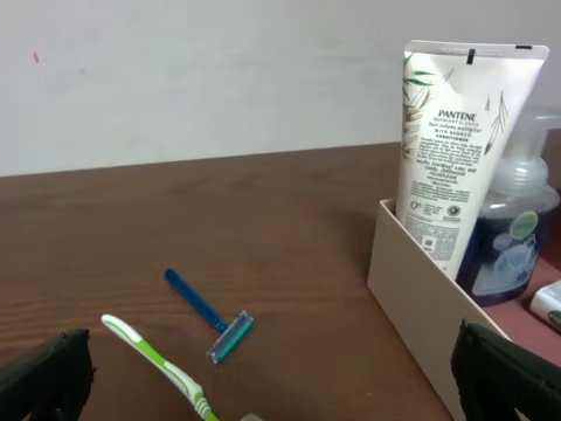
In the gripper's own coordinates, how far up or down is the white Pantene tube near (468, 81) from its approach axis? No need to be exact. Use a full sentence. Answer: In the tool frame, the up-or-down offset from the tool line to the white Pantene tube near (468, 81) is 4 cm up.
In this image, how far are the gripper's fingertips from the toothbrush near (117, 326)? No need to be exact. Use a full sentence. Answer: The gap between the jaw tips and the toothbrush near (117, 326) is about 25 cm.
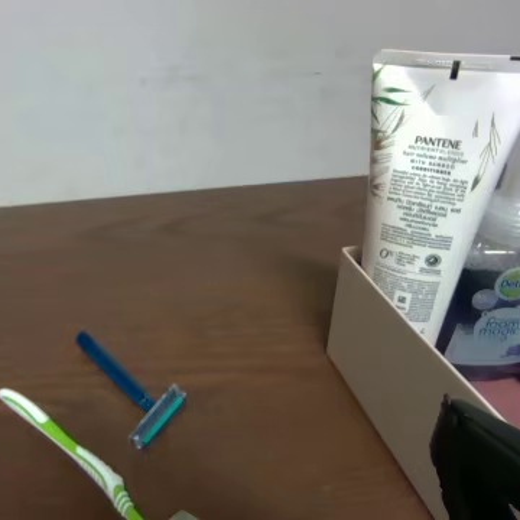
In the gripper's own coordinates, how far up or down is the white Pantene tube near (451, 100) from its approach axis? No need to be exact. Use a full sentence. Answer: In the tool frame, the up-or-down offset from the tool line to the white Pantene tube near (451, 100) is 4 cm up.
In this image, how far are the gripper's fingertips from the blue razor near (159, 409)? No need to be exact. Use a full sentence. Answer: The gap between the jaw tips and the blue razor near (159, 409) is about 22 cm.
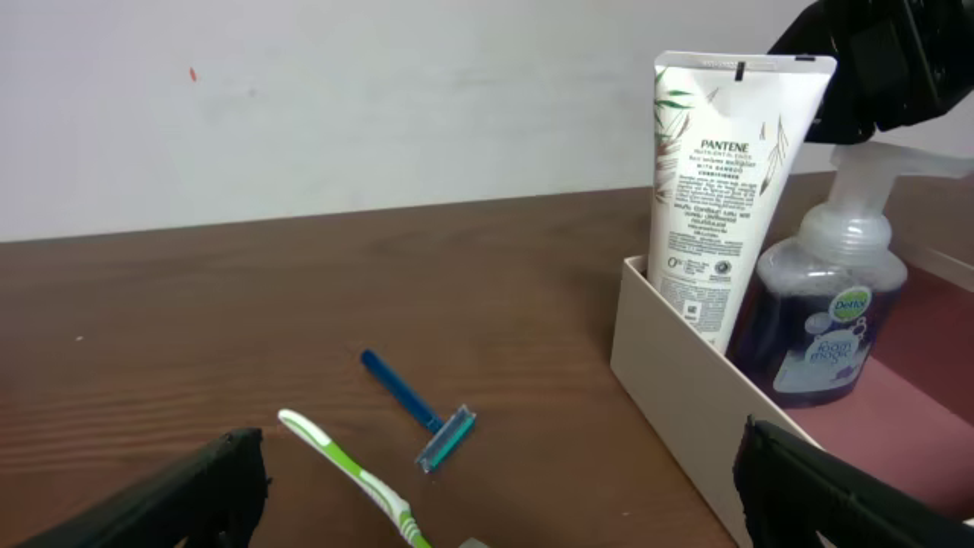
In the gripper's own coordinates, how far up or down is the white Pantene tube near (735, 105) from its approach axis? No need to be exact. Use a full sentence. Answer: In the tool frame, the up-or-down offset from the tool line to the white Pantene tube near (735, 105) is 4 cm up.
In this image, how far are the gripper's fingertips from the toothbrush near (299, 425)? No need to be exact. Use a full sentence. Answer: The gap between the jaw tips and the toothbrush near (299, 425) is about 25 cm.
